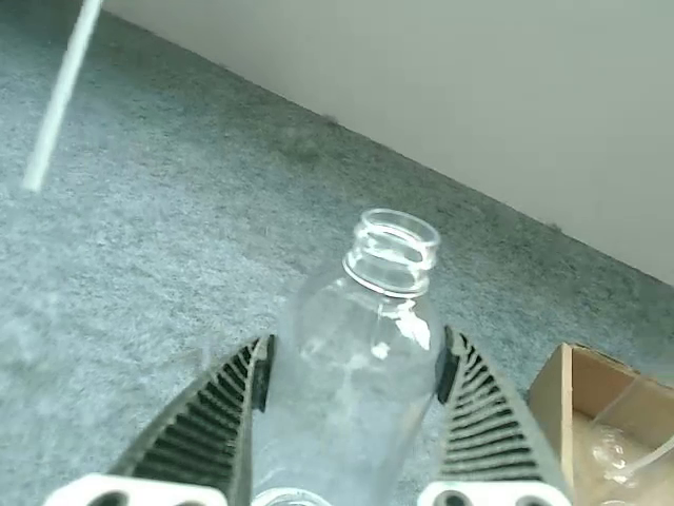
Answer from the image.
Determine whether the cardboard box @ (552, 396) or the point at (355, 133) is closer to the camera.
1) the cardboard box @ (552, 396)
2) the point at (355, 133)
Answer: 1
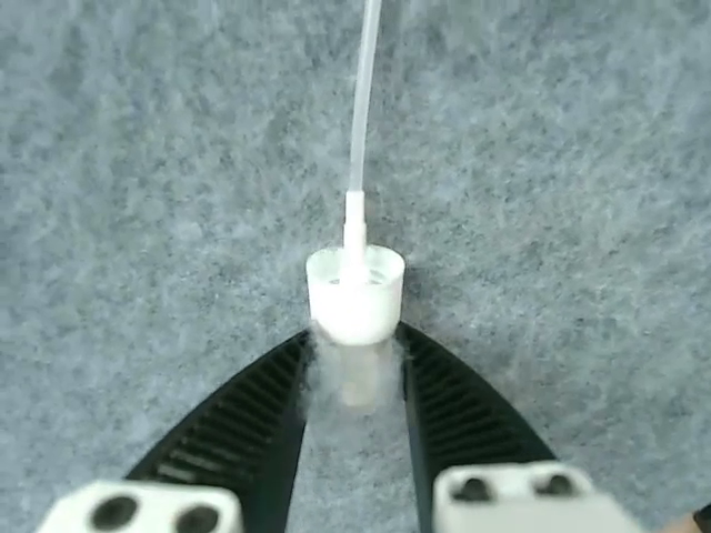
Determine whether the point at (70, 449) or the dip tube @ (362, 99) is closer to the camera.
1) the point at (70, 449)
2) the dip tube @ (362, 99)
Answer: 2
